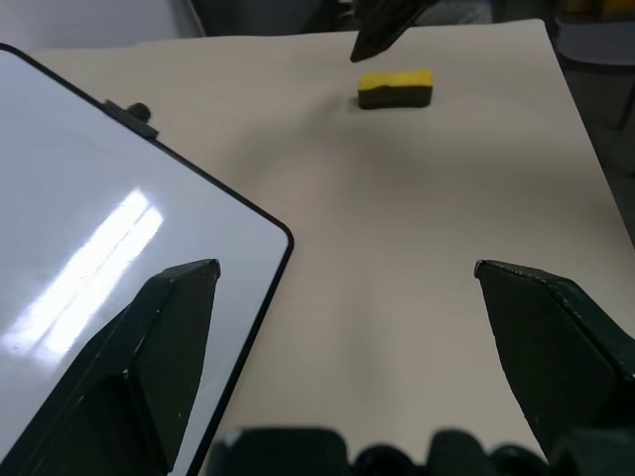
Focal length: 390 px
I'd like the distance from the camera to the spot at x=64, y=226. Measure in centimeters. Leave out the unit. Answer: 16.7
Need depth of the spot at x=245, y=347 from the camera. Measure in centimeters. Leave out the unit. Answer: 18.5
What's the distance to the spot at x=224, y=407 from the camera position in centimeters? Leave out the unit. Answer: 16.9
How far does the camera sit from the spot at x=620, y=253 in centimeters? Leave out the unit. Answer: 20.6
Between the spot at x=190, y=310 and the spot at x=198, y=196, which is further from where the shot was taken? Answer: spot at x=198, y=196
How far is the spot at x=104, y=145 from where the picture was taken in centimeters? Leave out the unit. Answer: 19.5
